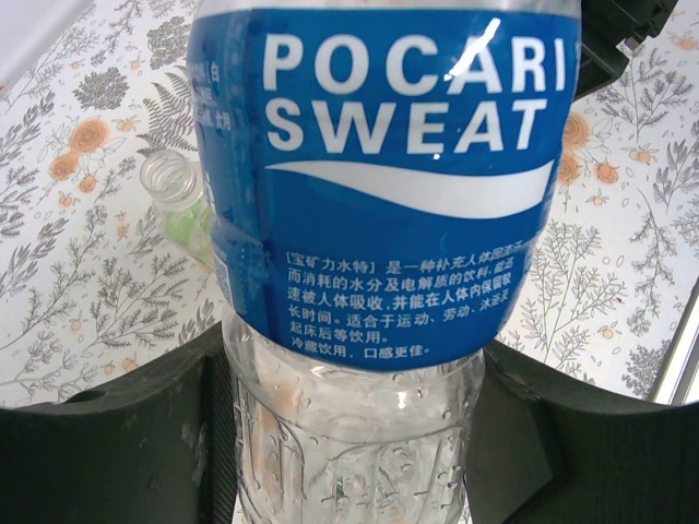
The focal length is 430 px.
(1) closer to camera: the point at (590, 469) or the green-tinted bottle near (181, 207)?
Solution: The point at (590, 469)
(2) Please compare the point at (281, 480) and the point at (698, 298) and say which is nearer to the camera.
Solution: The point at (281, 480)
(3) Straight-line distance, the green-tinted bottle near (181, 207) to the point at (695, 287) (m)? Roughly is fine.
Solution: Around 0.40 meters
(4) What is the Euclidean distance between the point at (698, 298) and the point at (281, 480) (m)? Roughly is fine.
Solution: Around 0.39 meters
(5) What depth would a depth sensor at the camera report for the point at (201, 354) (m)? Roughly is fine.
Solution: Around 0.10 meters
